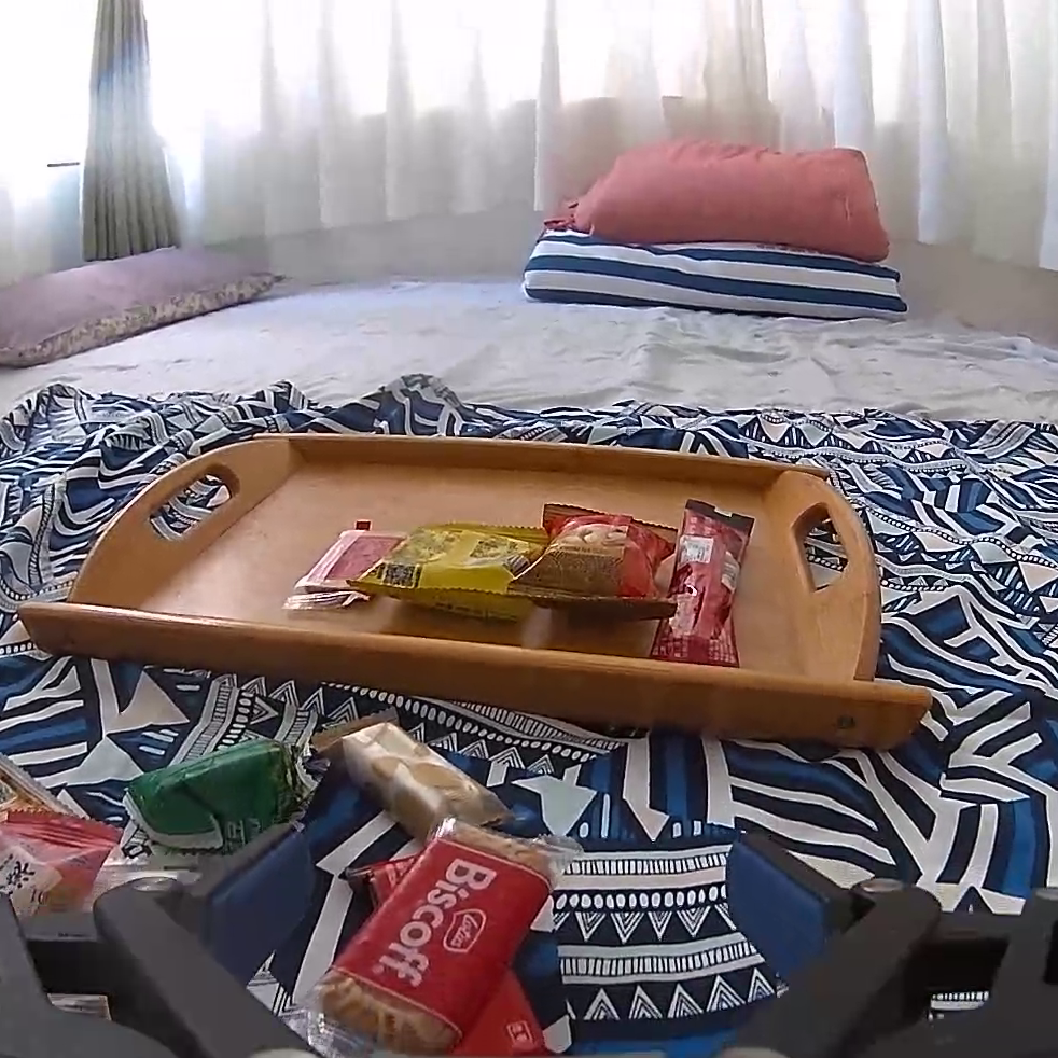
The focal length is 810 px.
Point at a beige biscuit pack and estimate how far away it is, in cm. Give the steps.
Pixel: (413, 774)
Edges: (386, 812), (431, 749)
Size in pixels = √((431 − 386)² + (812 − 749)²) = 77 px
Physical size ≈ 2.5 cm
Depth = focal length × physical size ÷ size in pixels = 810 × 2.5 ÷ 77 = 26.3 cm
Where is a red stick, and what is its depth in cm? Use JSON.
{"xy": [706, 585], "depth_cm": 33.9}
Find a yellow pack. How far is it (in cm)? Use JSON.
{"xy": [456, 569], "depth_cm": 33.0}
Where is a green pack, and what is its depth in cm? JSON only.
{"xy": [219, 801], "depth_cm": 22.6}
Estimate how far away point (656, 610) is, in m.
0.309
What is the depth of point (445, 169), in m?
1.528
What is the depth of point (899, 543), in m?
0.428
